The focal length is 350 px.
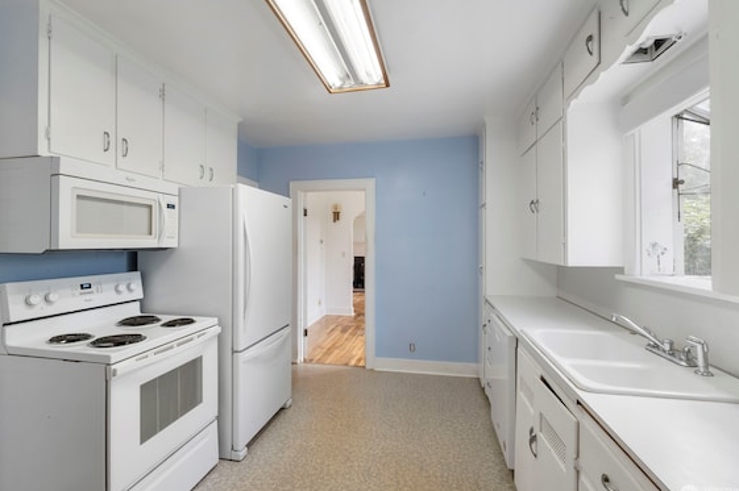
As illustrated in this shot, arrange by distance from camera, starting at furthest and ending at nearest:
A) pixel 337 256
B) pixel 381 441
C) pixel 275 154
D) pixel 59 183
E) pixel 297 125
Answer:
pixel 337 256 → pixel 275 154 → pixel 297 125 → pixel 381 441 → pixel 59 183

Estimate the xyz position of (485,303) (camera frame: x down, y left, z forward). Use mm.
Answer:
(487, -971, 2989)

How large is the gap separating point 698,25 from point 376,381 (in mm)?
3212

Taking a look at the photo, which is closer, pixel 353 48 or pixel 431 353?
pixel 353 48

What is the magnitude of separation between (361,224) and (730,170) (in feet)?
31.1

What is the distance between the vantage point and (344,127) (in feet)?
10.6

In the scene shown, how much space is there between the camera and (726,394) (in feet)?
3.70

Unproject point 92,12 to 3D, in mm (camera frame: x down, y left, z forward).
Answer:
(-1101, 1309, 1556)

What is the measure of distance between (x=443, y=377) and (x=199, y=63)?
3372 millimetres

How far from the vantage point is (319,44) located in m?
1.76

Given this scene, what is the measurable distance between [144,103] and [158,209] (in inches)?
25.0

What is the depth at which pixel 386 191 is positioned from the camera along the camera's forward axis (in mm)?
3730

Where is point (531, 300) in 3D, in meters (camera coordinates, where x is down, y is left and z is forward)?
(0.44, -1.27, 2.81)

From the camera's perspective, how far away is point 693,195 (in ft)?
5.54

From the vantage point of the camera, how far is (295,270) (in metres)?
3.90

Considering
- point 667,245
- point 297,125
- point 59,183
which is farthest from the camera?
point 297,125

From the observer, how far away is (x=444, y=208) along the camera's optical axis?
362 cm

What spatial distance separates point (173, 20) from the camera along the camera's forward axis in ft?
5.32

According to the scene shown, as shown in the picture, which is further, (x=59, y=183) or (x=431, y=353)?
(x=431, y=353)

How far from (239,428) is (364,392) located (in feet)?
4.13

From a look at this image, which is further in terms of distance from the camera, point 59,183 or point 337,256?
point 337,256

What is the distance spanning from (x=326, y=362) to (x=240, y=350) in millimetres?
1901

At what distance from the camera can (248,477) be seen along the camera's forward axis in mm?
2020
